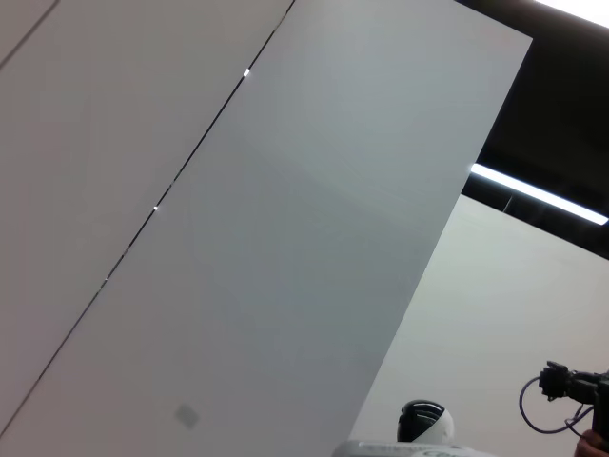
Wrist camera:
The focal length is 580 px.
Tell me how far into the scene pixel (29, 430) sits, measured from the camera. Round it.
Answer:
76 centimetres
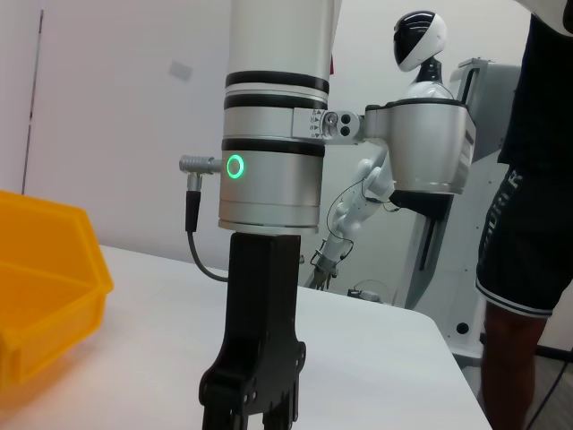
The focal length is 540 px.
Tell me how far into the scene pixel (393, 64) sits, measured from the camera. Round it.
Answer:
239 centimetres
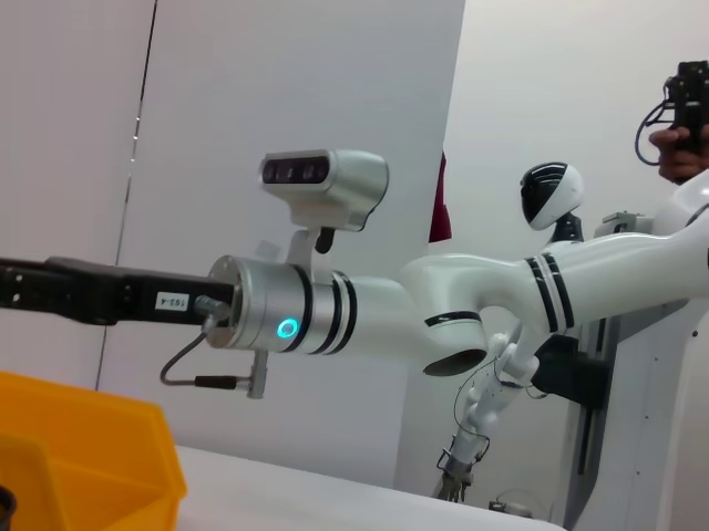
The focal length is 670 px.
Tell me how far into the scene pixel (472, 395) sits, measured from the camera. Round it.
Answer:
202 centimetres
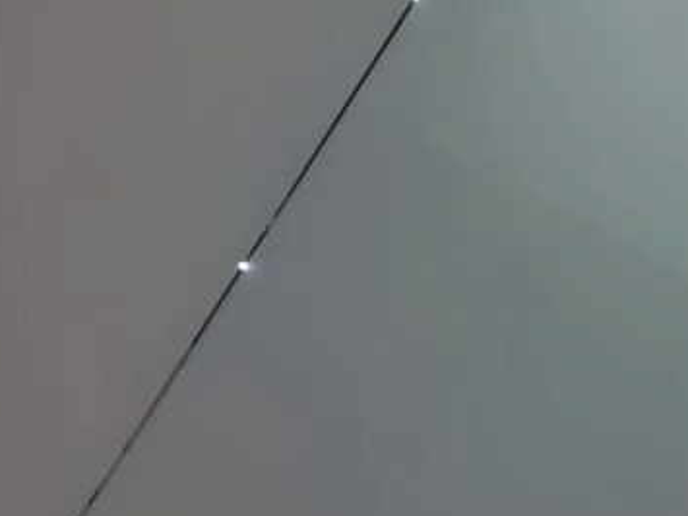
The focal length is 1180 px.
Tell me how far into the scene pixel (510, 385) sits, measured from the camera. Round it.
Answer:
88 centimetres
